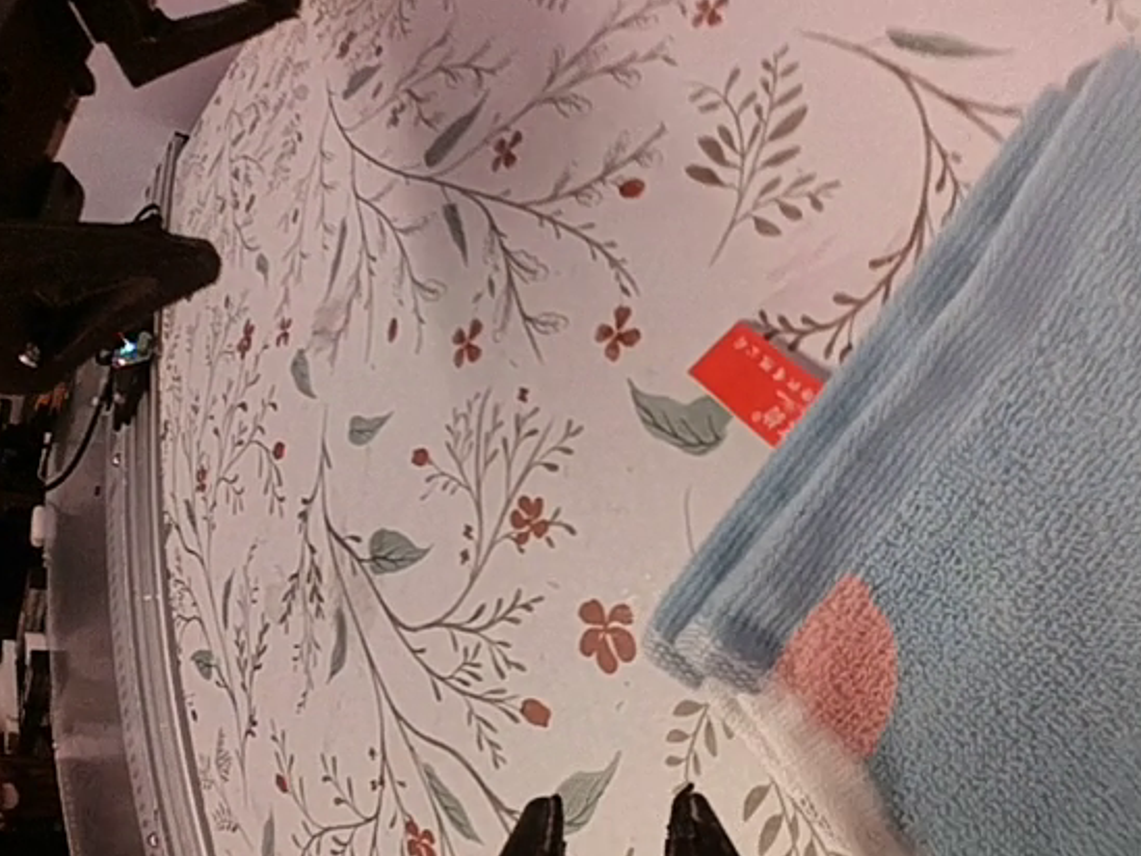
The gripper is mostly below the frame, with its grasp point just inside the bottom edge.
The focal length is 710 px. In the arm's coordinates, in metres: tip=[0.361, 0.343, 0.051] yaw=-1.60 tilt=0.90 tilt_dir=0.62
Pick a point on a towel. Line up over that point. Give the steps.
Towel: pixel (1060, 507)
Spot straight below the gripper: (745, 770)
Gap right in the image ~ 0.061 m
Gap up in the image ~ 0.042 m
Image right, in the arm's axes = (cos(yaw), sin(yaw)) = (cos(-1.60), sin(-1.60)) = (-0.029, -1.000)
Image up, in the arm's axes = (-sin(yaw), cos(yaw)) = (1.000, -0.029)
Move = gap right * image right + gap up * image up = 0.061 * (-0.029, -1.000) + 0.042 * (1.000, -0.029) = (0.040, -0.062) m
Target = tip + move = (0.361, 0.343) + (0.040, -0.062) = (0.401, 0.281) m
Length of the move = sqrt(0.040**2 + (-0.062)**2) = 0.074 m
Lined up already (within 0.02 m)? 0.074 >= 0.02, so no
